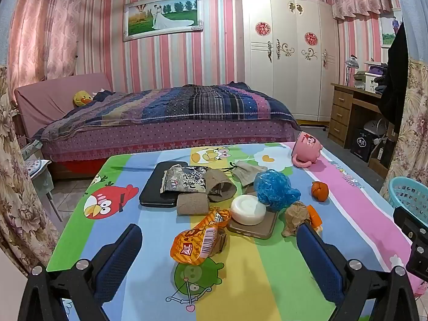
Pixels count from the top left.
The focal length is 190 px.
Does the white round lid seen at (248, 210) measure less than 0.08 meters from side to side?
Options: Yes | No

Yes

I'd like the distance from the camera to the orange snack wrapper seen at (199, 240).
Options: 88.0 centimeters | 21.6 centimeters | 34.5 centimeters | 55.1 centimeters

21.6 centimeters

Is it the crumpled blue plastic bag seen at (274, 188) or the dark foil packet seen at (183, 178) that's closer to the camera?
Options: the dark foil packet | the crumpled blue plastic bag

the crumpled blue plastic bag

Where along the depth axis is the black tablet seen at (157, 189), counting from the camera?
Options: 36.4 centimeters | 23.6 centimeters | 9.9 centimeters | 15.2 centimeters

36.4 centimeters

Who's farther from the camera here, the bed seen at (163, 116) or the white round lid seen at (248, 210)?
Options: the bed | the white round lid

the bed

